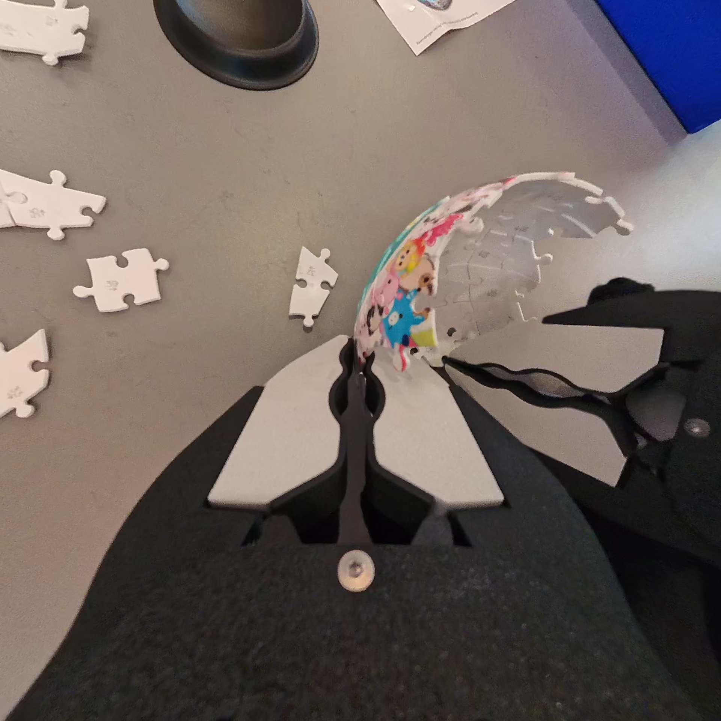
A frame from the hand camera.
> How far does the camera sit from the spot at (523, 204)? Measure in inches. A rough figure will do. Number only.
5
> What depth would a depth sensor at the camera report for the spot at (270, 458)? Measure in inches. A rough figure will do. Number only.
3
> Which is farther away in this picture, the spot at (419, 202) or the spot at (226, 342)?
spot at (419, 202)
